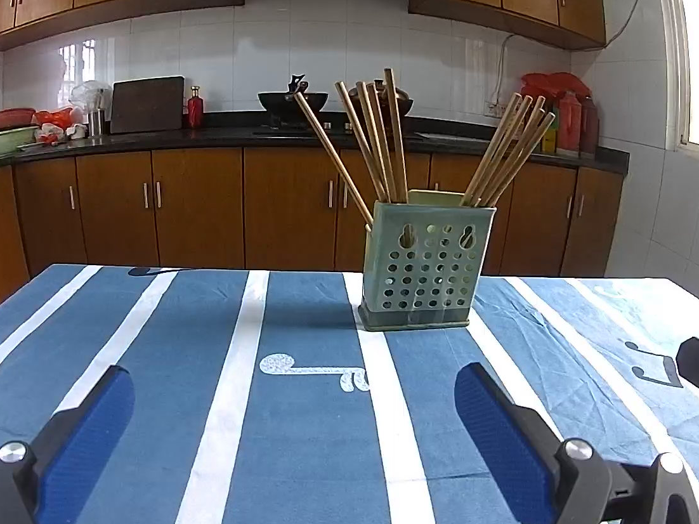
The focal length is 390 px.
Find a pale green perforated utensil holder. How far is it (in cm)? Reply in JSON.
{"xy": [425, 247], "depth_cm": 37.2}
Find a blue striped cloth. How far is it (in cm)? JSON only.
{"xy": [295, 496], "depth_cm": 21.3}
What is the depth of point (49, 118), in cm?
175.9
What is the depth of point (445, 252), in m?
0.377
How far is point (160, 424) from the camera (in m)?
0.265
